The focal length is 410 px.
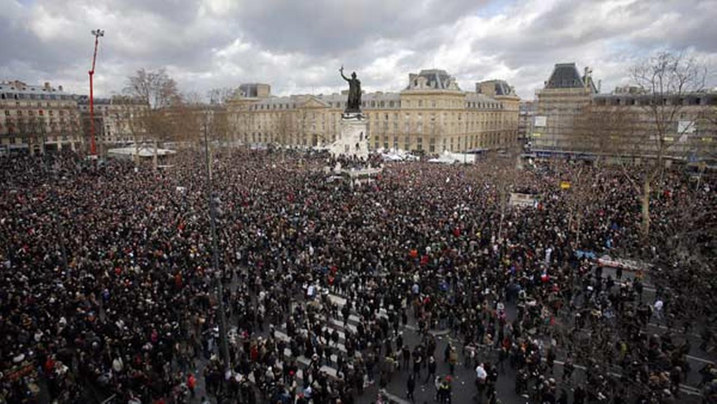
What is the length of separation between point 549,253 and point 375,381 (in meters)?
12.5

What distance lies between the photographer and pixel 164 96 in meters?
59.8

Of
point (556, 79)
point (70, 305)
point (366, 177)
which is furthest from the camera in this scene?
point (556, 79)

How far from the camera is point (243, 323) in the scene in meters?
14.4

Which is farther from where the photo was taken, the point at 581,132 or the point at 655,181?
the point at 581,132

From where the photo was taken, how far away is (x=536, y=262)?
64.1ft

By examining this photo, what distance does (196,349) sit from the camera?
13.8 m

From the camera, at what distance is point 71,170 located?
43.8 metres

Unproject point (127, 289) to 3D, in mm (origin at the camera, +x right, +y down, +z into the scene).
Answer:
(-9095, 3459, 16062)

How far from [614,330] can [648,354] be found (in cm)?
183

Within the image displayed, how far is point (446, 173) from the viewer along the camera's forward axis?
44.2 metres

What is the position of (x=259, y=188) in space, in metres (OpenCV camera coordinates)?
(-8.64, -1.14, 35.38)

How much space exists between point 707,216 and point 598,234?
5.41 meters

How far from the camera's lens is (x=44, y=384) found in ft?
41.0

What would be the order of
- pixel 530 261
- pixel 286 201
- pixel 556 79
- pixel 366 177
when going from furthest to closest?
pixel 556 79, pixel 366 177, pixel 286 201, pixel 530 261

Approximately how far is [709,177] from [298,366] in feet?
153

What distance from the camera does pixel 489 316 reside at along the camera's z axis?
15.6 meters

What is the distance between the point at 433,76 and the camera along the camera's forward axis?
7975 centimetres

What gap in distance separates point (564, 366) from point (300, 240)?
48.9ft

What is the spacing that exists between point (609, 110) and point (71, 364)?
61457mm

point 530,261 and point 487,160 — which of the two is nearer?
point 530,261

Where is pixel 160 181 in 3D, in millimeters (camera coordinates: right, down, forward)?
(-19046, -1967, 39156)

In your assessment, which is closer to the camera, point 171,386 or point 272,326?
point 171,386
